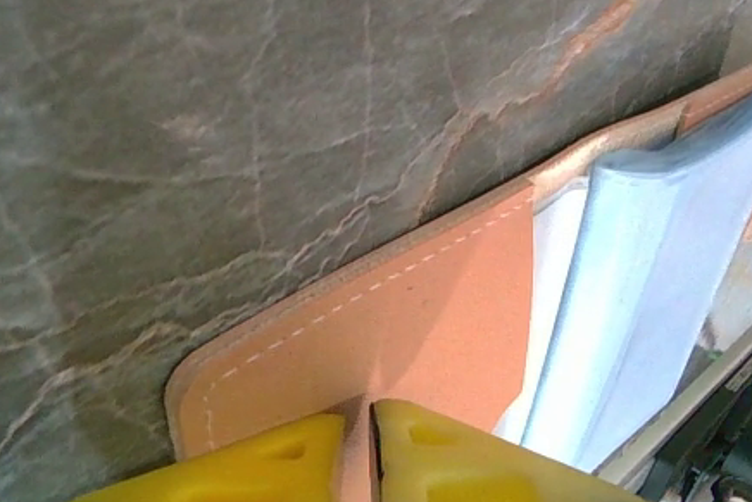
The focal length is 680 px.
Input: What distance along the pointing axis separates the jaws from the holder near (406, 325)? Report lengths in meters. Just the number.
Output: 0.006
